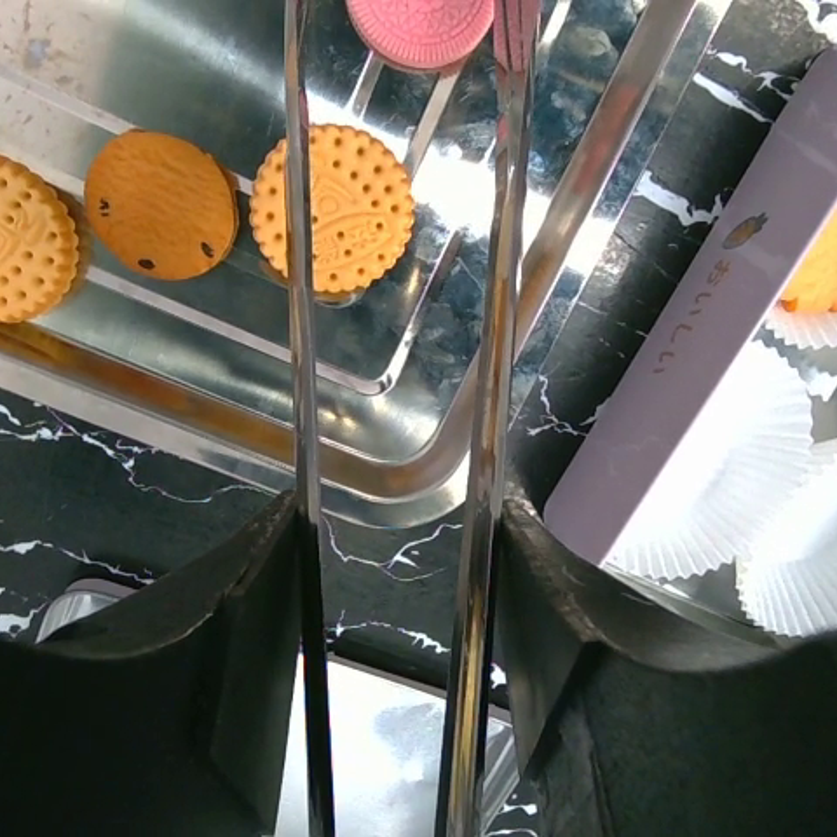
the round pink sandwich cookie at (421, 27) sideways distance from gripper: Right: 0.3cm
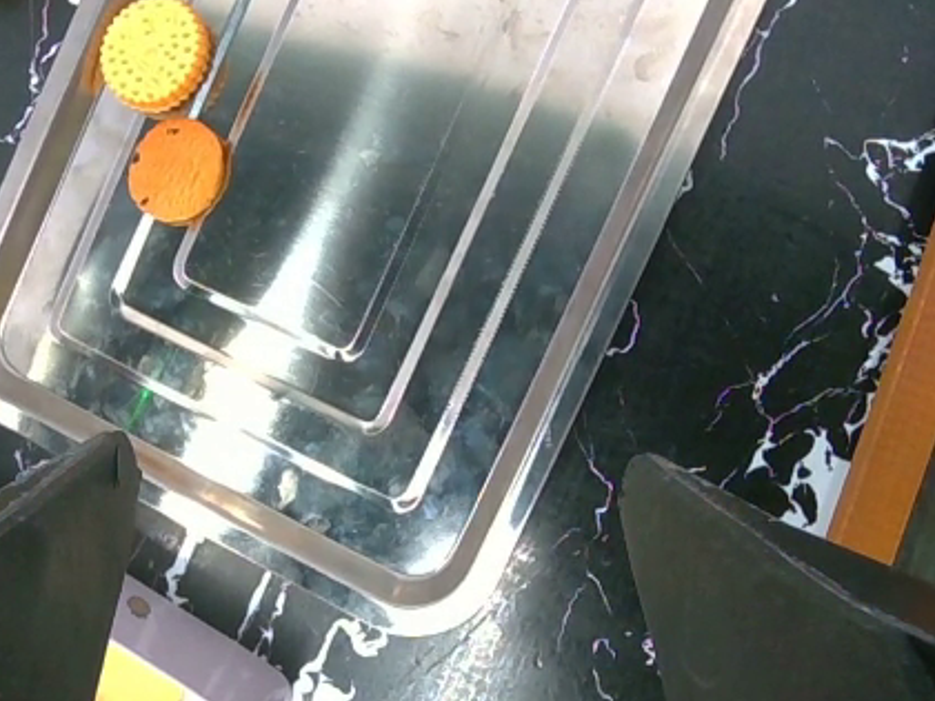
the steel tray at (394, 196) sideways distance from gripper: Right: 0.8cm
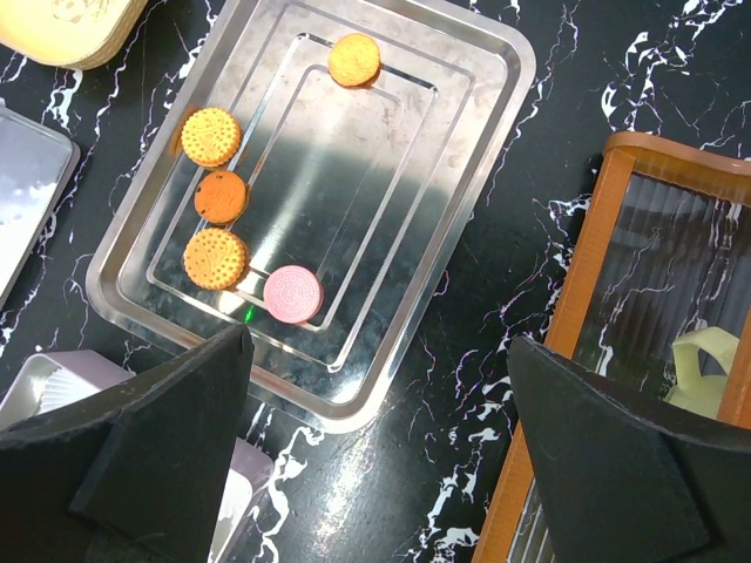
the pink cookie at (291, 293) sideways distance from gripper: Left: 6.6cm
